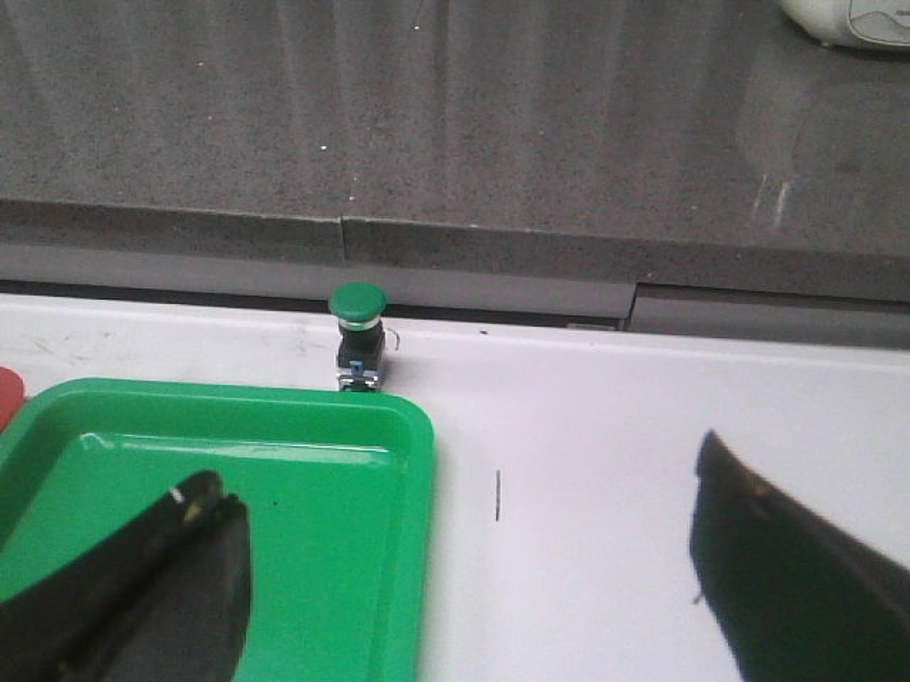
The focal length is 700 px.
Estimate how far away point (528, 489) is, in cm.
44.7
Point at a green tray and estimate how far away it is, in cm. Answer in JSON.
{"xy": [330, 469], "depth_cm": 45.1}
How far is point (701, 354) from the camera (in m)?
0.550
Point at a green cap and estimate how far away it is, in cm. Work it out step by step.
Pixel: (359, 301)
Endpoints: (329, 303), (386, 303)
Size in pixels = 386 - 329 = 57 px
Actual size ≈ 3.8 cm
Depth = focal length × actual size / size in pixels = 700 × 3.8 / 57 = 46.7 cm
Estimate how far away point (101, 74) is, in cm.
68.5
